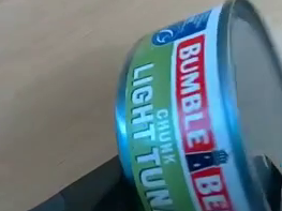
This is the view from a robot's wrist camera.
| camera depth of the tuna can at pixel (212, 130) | 7.7 cm. |
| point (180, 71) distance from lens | 8.4 cm. |
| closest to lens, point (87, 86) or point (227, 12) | Point (227, 12). |
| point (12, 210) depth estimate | 12.3 cm. |
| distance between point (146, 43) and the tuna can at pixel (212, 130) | 3.5 cm. |
